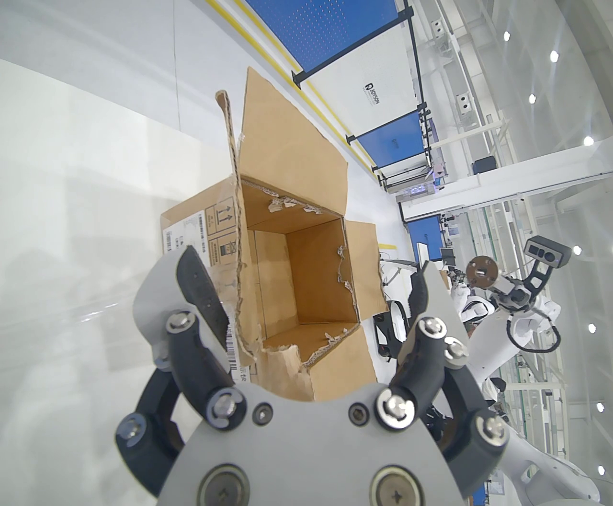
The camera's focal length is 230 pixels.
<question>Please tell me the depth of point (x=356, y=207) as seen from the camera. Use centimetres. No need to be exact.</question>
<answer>337 cm</answer>
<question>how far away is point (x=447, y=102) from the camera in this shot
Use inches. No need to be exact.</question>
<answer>182 in</answer>
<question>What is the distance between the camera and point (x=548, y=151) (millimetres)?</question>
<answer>4235 mm</answer>
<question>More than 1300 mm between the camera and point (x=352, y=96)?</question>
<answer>yes</answer>
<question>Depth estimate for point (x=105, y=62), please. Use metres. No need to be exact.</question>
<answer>0.81 m</answer>
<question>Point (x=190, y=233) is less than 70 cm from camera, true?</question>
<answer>yes</answer>
